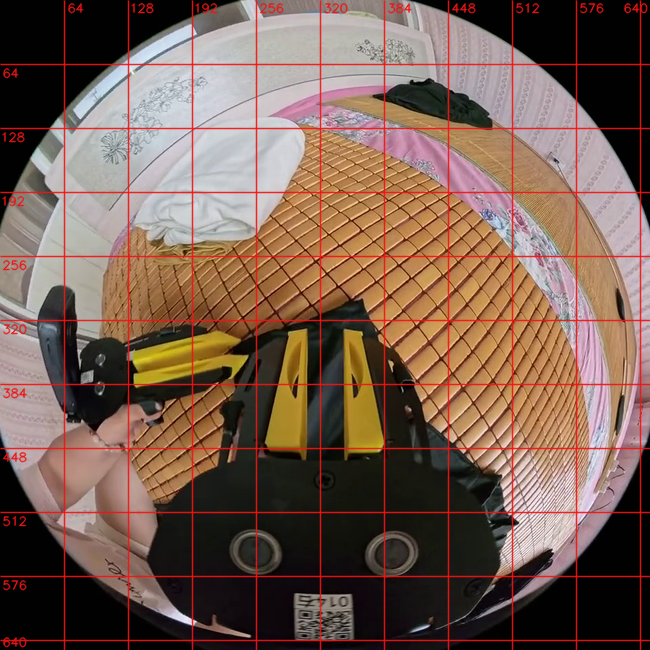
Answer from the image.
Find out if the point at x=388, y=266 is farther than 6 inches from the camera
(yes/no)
Yes.

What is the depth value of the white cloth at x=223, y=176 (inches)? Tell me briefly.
Approximately 7.0 inches.

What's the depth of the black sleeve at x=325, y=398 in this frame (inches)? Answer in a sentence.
It's 7.3 inches away.

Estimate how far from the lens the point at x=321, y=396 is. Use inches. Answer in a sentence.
The point at x=321, y=396 sits about 7.3 inches away.

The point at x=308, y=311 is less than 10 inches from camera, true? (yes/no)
Yes.

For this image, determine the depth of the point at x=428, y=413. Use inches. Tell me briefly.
Depth: 6.8 inches.

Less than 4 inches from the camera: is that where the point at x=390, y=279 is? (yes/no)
No.

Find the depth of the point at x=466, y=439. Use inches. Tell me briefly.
Close to 6.2 inches.

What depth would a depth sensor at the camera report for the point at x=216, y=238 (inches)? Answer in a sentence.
It's about 8.6 inches away.

